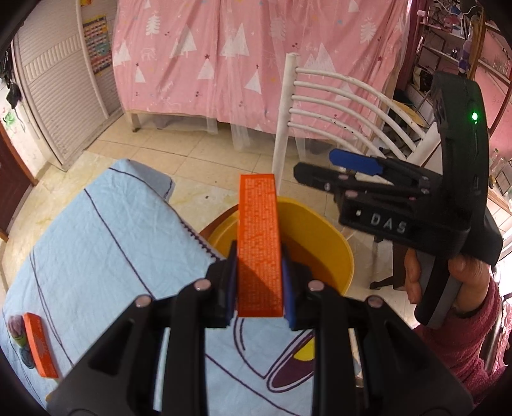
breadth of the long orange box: 0.024 meters
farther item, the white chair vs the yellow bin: The white chair
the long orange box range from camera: 0.106 meters
